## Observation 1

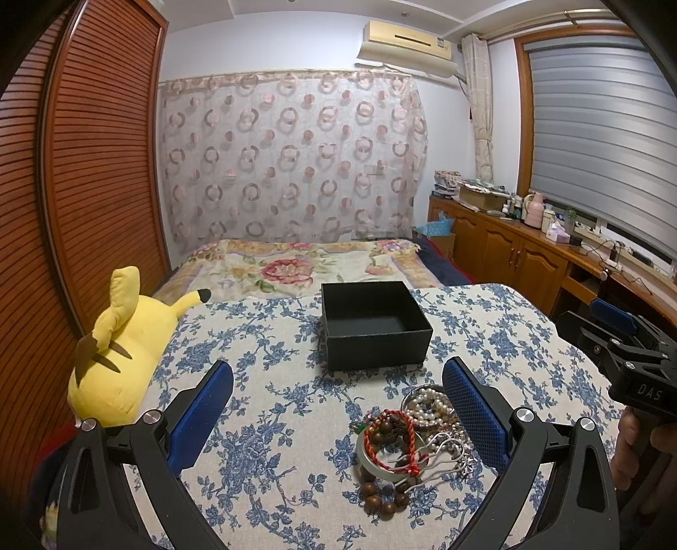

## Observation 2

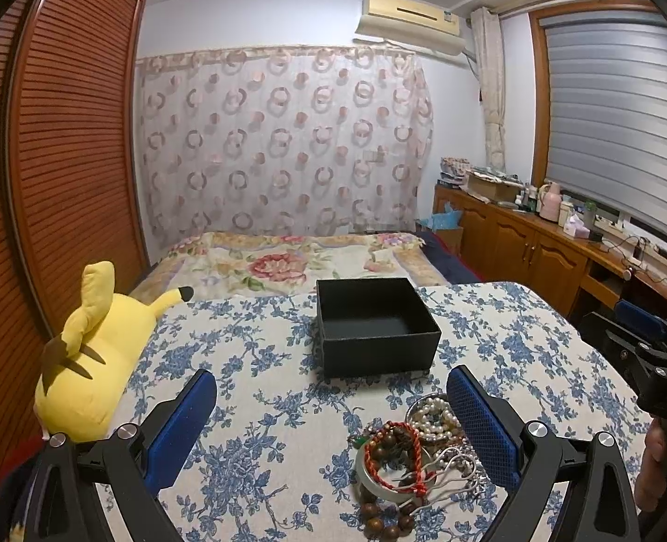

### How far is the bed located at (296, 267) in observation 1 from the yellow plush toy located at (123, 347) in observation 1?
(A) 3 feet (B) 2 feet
A

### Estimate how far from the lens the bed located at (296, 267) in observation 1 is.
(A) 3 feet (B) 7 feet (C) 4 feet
C

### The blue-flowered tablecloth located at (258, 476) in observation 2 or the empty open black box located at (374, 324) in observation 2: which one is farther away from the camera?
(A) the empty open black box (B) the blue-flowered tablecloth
A

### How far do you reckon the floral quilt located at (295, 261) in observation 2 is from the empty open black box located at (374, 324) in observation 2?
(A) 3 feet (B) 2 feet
A

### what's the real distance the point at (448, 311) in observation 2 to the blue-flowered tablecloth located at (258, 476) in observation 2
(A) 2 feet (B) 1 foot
B

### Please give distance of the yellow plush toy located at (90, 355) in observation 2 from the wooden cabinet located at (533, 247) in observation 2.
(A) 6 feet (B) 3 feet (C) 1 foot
A

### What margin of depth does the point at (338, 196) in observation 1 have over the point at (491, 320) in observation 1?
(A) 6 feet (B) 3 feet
A

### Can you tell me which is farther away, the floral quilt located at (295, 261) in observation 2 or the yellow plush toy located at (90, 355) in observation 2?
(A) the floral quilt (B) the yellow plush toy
A

